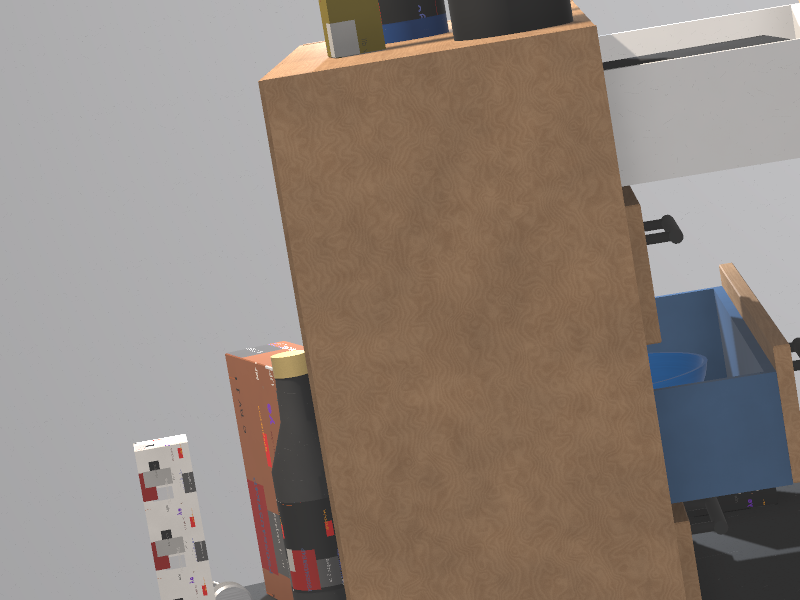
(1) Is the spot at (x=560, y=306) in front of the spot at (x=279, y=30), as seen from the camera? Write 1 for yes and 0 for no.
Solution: 1
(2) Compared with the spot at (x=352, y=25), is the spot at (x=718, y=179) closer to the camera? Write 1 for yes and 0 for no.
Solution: 0
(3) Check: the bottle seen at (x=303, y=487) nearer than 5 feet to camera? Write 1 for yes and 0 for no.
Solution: 0
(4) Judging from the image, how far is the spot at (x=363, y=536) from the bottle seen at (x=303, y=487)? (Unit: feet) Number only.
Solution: 1.0
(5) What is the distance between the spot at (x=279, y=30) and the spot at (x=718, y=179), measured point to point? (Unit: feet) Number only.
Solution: 3.4
